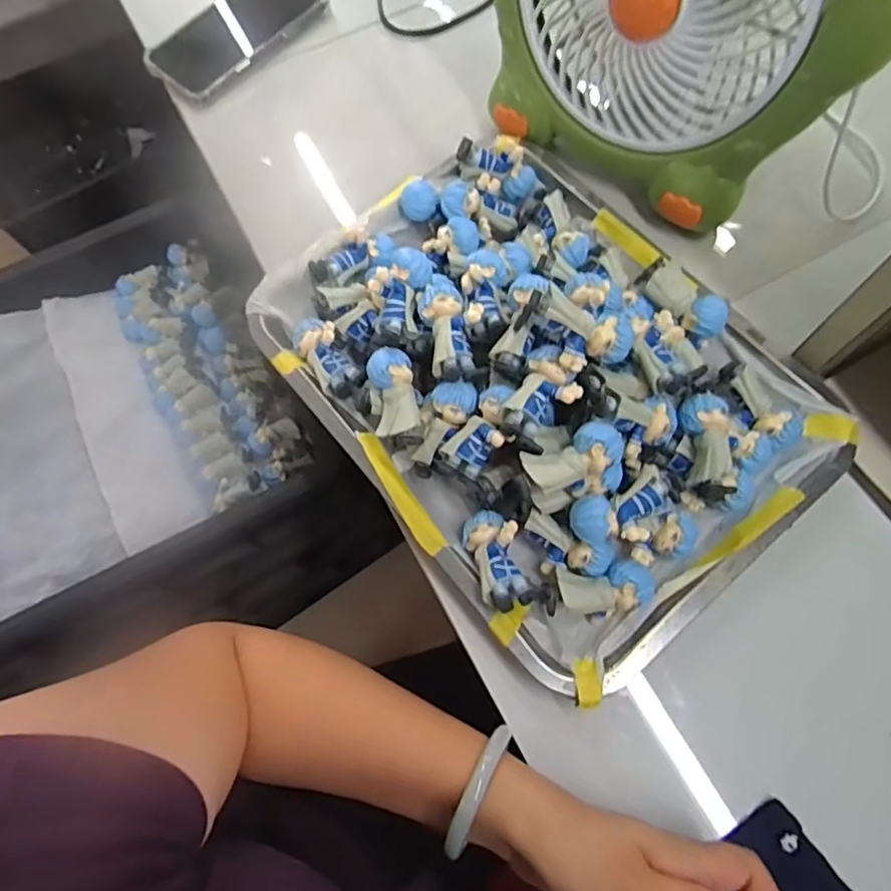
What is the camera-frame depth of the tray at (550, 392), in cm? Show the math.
Opposite edges: (365, 214), (735, 581)
True size across the view ≈ 32.8 cm
Apparent size = √((735 − 365)² + (581 − 214)²) = 521 px
Focal length ≈ 590 px
Depth = focal length × true size / apparent size = 590 × 32.8 / 521 = 37.1 cm
